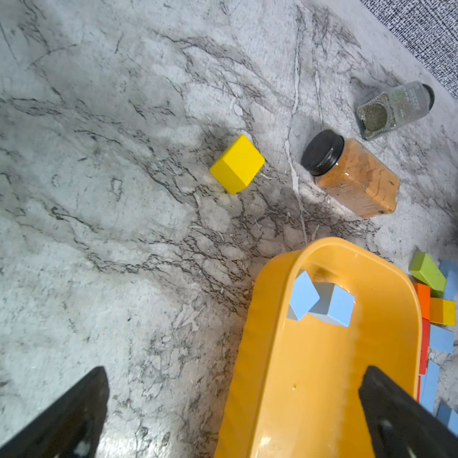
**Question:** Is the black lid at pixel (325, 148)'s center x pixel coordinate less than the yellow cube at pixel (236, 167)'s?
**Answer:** no

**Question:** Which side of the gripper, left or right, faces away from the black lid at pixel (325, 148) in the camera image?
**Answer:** left

